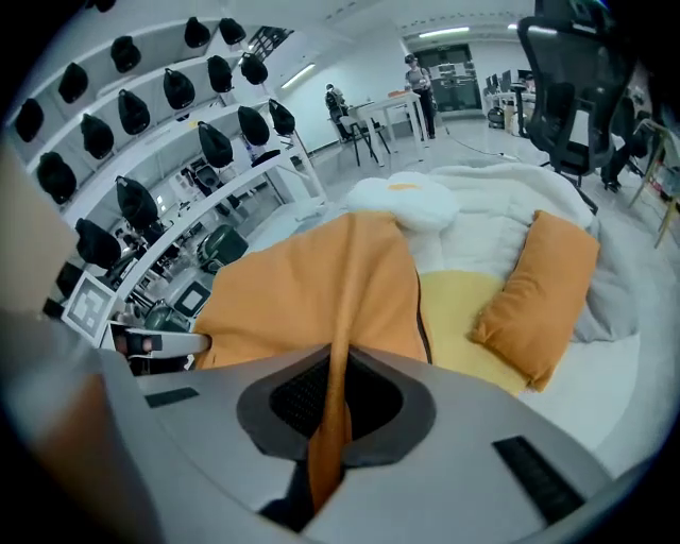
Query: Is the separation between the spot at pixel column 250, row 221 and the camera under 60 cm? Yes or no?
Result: No.
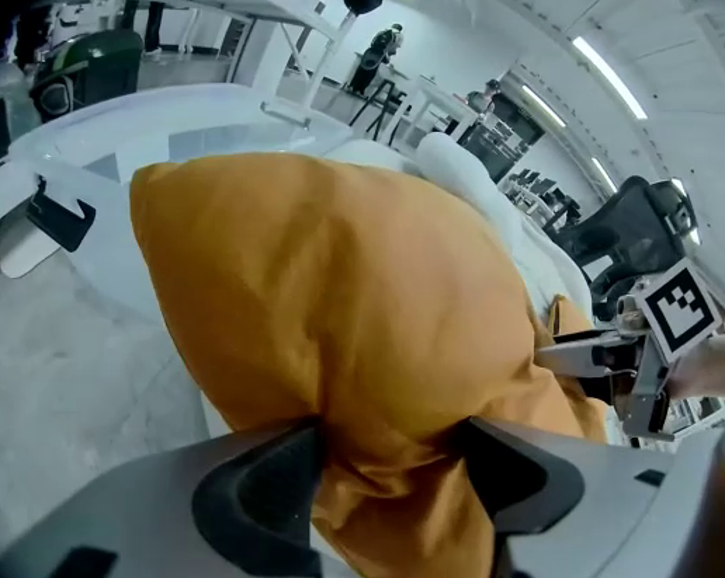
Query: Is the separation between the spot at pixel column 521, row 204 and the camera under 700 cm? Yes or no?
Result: Yes.
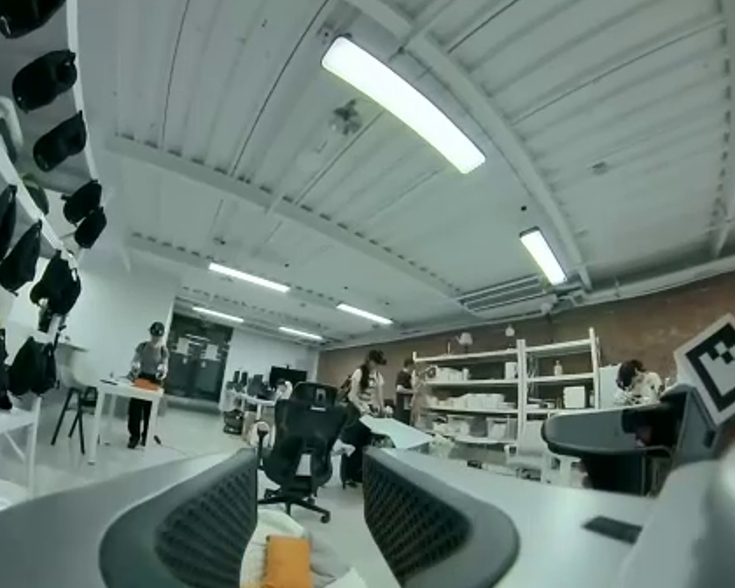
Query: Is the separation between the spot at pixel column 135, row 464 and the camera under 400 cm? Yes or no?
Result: Yes.
